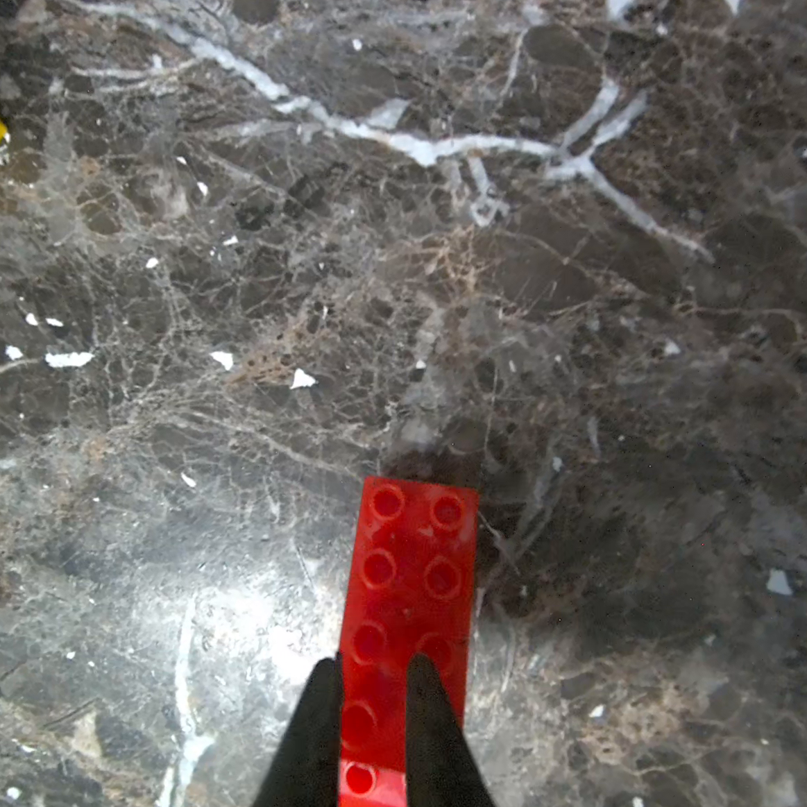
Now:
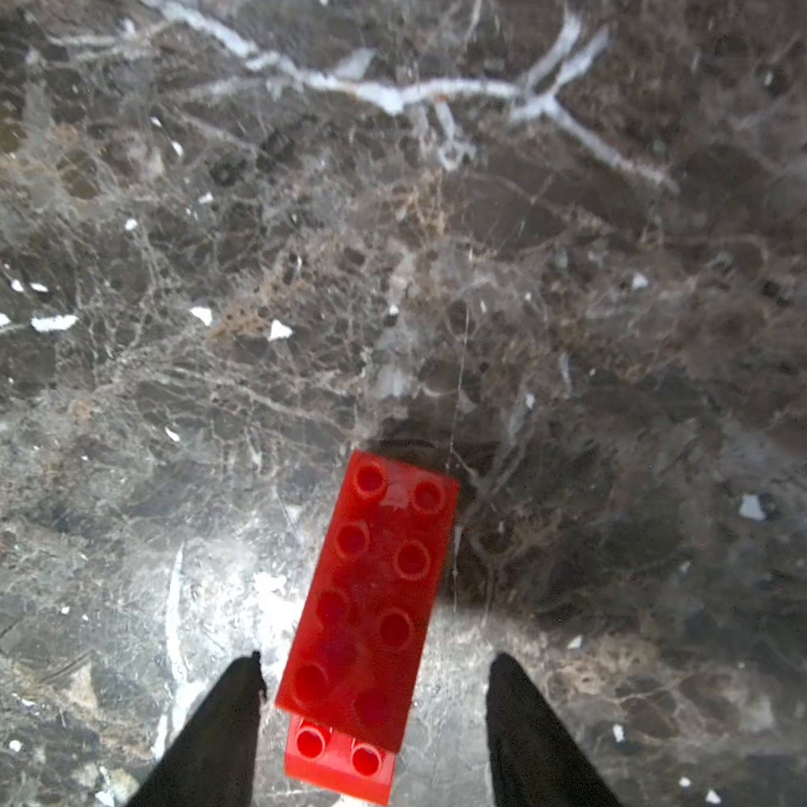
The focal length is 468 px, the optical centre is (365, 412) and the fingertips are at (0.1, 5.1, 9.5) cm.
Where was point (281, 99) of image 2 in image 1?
[311, 145]
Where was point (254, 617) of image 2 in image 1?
[267, 672]
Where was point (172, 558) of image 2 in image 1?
[184, 607]
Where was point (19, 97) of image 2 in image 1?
[40, 127]
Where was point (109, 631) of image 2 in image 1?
[115, 678]
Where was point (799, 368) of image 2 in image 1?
out of view
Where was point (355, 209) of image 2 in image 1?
[384, 261]
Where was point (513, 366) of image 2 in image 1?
[540, 428]
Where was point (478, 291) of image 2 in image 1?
[507, 350]
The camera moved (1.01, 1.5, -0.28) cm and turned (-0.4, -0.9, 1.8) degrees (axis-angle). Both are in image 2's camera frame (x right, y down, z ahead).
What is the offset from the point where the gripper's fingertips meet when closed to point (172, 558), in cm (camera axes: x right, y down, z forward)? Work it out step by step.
Same point in image 1: (184, 607)
Lens distortion: small
With the camera's turn undone = (184, 607) rotated by (0.4, 0.9, -1.8) degrees = (199, 607)
Disparity in y = 607 - 558 = 49 px
Pixels from centre = 607 - 412 = 195 px
Depth = (focal length * move down - pixels from centre * move ahead) / disparity = (468 * 1.5 - 195 * (-0.28)) / 49 = (702 - (-54.6)) / 49 = 756.6 / 49 = 15.4 cm
Right of the camera: about -6.4 cm
Down from the camera: about 4.5 cm
Offset = (right, down, depth) - fingertips = (-6.4, 4.5, 15.4) - (0.1, 5.1, 9.5) = (-6.5, -0.6, 5.9) cm
Is that point where the fingertips would close? no
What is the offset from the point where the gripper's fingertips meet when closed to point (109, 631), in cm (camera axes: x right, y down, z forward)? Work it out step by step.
Same point in image 1: (115, 678)
Lens distortion: small
With the camera's turn undone = (115, 678) rotated by (0.4, 0.9, -1.8) degrees = (134, 679)
Disparity in y = 679 - 631 = 48 px
Pixels from centre = 679 - 412 = 267 px
Depth = (focal length * move down - pixels from centre * move ahead) / disparity = (468 * 1.5 - 267 * (-0.28)) / 48 = (702 - (-74.76)) / 48 = 776.76 / 48 = 16.2 cm
Right of the camera: about -8.9 cm
Down from the camera: about 7.1 cm
Offset = (right, down, depth) - fingertips = (-8.9, 7.1, 16.2) - (0.1, 5.1, 9.5) = (-9.0, 2.0, 6.7) cm
Is that point where the fingertips would close? no
